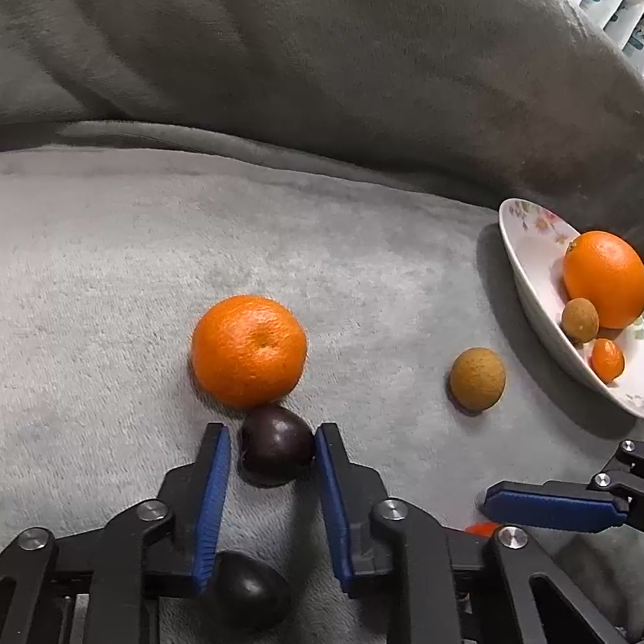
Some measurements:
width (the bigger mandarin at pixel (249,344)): 3.6 cm
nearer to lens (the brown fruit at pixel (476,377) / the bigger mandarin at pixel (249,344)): the bigger mandarin
